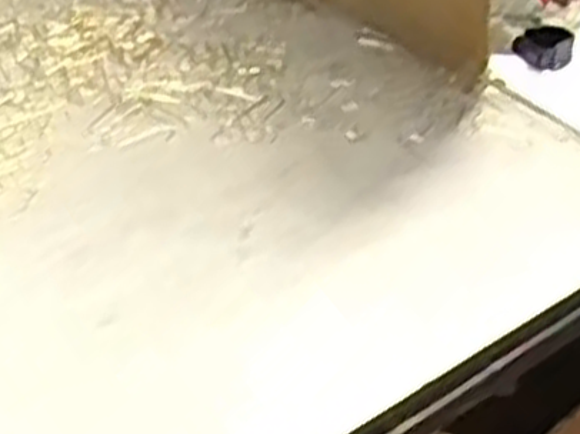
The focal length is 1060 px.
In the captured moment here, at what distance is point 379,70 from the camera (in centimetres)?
74.8

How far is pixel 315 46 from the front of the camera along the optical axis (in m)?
0.773

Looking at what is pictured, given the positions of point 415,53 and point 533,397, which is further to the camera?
point 533,397

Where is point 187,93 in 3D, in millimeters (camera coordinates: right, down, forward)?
(-68, -82, 705)

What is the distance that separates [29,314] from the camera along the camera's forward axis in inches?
20.63

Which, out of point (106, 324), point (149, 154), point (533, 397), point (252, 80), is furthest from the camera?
point (533, 397)

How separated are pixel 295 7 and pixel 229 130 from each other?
16.9 cm

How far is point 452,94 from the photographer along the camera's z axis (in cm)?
71.2

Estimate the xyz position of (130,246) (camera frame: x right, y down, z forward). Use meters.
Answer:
(-0.086, 0.016, 0.565)

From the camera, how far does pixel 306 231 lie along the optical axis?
1.971 feet

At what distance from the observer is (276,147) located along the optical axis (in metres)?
0.660

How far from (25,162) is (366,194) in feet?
0.673

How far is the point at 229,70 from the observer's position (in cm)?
72.5

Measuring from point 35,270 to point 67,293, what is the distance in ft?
0.080

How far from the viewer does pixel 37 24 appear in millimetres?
770

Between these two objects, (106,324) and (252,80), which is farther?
(252,80)

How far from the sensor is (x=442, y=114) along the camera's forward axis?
2.287ft

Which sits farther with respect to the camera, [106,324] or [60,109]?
[60,109]

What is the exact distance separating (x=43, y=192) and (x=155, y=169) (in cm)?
6.7

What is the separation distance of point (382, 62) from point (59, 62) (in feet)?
0.741

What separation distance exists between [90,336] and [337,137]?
22.6cm

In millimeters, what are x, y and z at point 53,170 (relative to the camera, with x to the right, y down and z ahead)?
(-140, -27, 620)

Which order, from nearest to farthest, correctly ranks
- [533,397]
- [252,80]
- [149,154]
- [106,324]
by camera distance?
[106,324] → [149,154] → [252,80] → [533,397]
